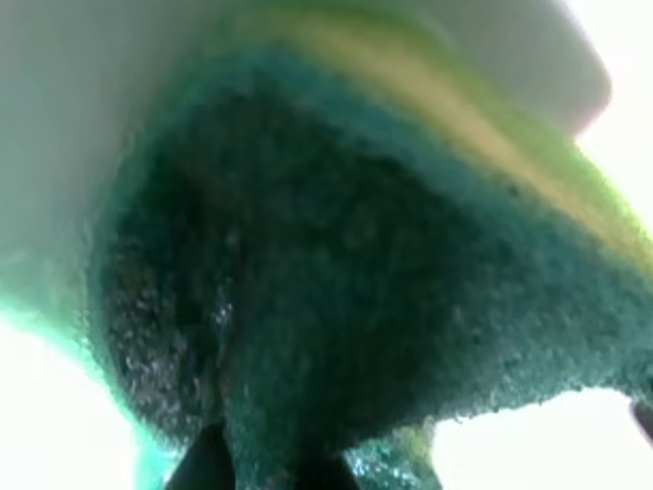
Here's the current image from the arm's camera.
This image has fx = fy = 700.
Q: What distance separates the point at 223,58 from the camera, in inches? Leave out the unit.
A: 3.2
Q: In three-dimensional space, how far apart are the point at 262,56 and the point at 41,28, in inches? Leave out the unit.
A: 1.0
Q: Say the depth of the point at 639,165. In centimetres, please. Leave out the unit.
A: 10.8
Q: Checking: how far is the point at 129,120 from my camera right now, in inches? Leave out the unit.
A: 3.3
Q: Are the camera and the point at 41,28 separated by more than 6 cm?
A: Yes.
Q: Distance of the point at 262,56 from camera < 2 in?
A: No.
